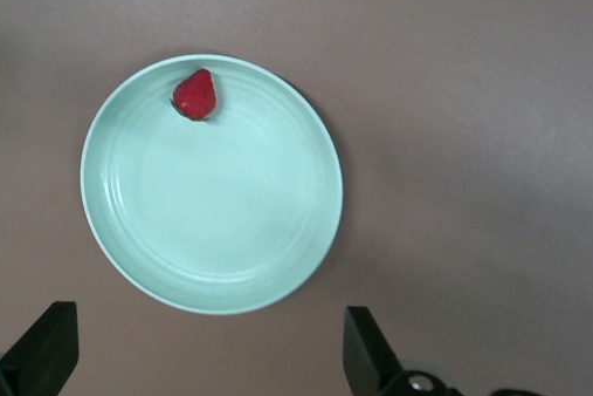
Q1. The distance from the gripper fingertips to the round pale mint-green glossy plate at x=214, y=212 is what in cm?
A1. 19.9

